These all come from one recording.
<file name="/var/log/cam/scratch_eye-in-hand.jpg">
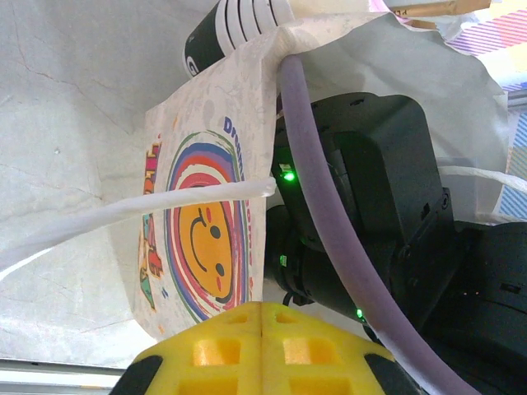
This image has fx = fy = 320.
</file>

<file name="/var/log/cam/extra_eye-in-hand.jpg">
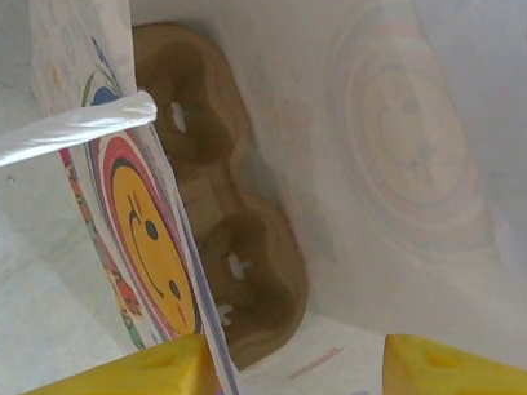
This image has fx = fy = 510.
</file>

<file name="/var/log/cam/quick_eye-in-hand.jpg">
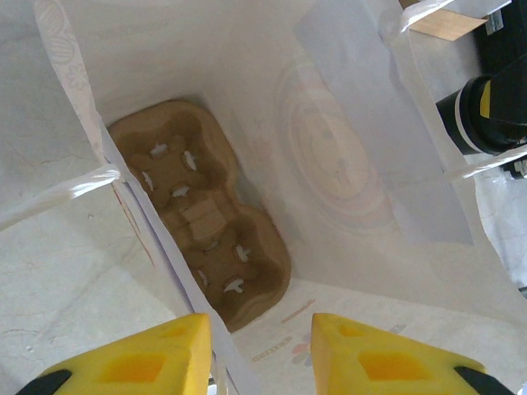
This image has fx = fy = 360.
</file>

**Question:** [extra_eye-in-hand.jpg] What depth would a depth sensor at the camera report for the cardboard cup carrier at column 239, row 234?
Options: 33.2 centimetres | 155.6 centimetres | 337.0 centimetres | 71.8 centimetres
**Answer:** 33.2 centimetres

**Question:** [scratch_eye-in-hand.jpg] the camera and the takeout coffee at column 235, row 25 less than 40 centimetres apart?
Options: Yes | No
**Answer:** Yes

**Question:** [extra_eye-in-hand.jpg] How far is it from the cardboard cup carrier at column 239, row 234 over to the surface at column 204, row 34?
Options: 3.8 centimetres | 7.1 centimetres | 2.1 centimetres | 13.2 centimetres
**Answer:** 13.2 centimetres

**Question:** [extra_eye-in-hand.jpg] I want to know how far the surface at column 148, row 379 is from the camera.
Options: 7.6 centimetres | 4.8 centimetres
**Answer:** 7.6 centimetres

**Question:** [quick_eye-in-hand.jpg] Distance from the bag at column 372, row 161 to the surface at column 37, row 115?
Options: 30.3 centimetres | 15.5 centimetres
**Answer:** 30.3 centimetres

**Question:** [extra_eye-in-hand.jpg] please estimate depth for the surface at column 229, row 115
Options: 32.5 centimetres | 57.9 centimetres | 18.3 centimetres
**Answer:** 32.5 centimetres

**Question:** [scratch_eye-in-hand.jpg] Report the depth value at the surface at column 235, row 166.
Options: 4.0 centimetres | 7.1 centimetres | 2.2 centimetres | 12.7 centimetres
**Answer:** 12.7 centimetres

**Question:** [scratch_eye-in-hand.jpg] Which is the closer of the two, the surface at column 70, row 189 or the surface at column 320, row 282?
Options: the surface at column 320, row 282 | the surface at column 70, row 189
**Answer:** the surface at column 320, row 282

